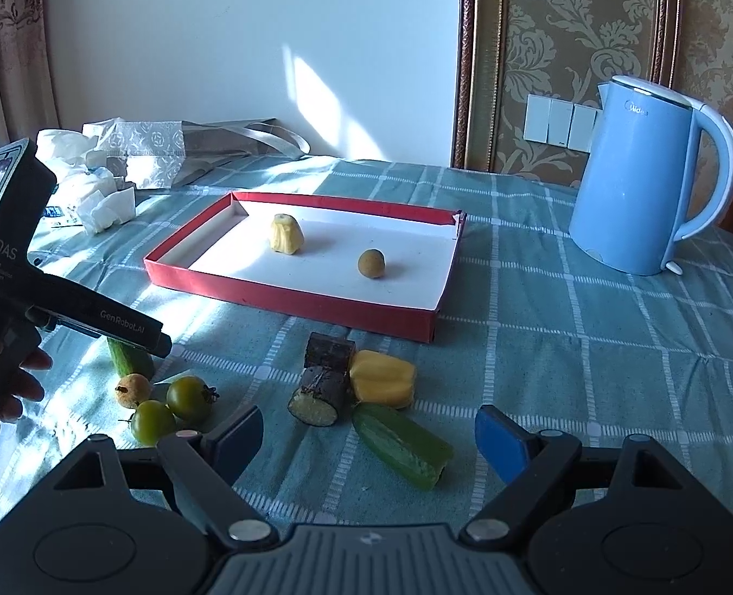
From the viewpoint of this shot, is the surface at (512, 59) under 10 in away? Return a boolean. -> False
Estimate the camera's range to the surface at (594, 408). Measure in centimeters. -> Its depth is about 28.0 cm.
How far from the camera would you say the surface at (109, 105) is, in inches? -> I'd say 36.7 in.
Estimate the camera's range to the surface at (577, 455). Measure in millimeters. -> 78 mm, roughly.
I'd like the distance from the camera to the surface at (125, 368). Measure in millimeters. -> 289 mm.
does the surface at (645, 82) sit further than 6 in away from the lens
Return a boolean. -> True
